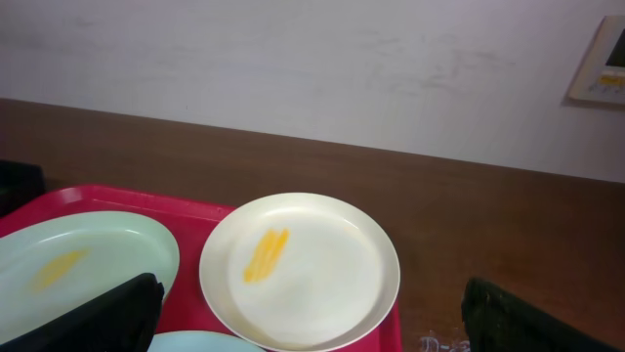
the red tray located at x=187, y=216 offset left or right of the jaws = Left: 15cm
end effector to the plate located at x=300, y=263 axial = 18cm
the red tray forward separation from the jaw tips along the approach axis = 25cm
the plate located at x=300, y=263 left-right relation to gripper = Left
